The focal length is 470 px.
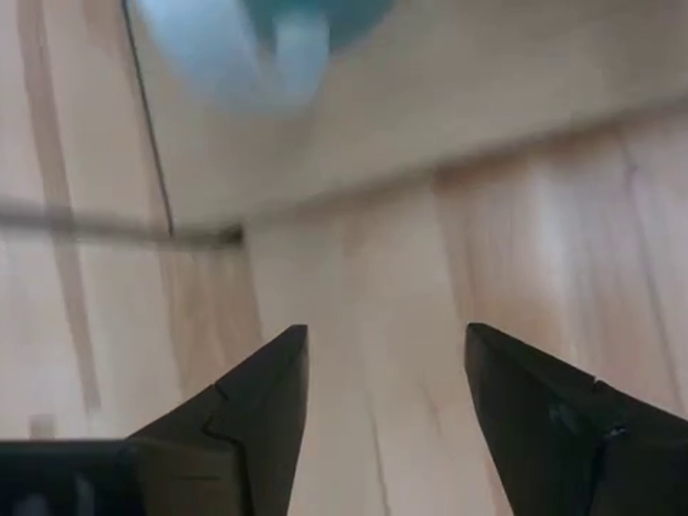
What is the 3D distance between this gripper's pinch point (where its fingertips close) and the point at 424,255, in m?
0.095

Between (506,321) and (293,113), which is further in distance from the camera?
(506,321)

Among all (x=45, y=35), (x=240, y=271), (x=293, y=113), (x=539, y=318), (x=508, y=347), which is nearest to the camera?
(x=508, y=347)

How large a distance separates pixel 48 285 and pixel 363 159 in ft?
0.589

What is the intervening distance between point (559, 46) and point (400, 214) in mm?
85

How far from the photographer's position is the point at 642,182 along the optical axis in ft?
0.603

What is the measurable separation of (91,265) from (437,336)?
17.1 cm

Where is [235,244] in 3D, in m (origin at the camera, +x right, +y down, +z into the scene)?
(-0.050, -0.006, 0.215)

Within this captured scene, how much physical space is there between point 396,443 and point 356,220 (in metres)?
0.098

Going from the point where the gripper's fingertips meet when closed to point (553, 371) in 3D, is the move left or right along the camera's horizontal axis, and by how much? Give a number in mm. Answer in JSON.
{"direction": "right", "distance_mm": 25}

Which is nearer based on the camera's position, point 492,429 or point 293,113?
point 492,429

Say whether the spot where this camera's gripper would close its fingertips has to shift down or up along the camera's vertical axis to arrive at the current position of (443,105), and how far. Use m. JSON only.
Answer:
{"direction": "up", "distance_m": 0.070}

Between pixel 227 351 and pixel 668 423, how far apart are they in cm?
18.3

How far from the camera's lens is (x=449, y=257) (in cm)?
19.7

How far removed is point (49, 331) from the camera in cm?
23.3

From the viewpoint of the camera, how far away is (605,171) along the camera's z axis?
7.34 inches

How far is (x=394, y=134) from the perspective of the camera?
15.9cm

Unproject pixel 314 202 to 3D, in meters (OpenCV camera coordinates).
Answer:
(-0.013, -0.025, 0.209)

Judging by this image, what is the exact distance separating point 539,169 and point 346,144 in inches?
3.35

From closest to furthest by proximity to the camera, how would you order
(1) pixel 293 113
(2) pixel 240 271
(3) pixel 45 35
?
(1) pixel 293 113
(2) pixel 240 271
(3) pixel 45 35

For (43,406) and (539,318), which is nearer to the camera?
(539,318)

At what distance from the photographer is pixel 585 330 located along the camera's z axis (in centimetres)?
18.6

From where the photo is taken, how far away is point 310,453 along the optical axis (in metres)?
0.206

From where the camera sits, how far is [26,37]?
0.790ft

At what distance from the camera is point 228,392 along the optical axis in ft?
0.233

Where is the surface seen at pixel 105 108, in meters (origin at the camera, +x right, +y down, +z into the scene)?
(-0.119, -0.075, 0.230)

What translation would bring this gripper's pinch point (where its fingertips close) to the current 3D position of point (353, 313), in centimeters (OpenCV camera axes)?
(-0.6, 0.5, 9.5)
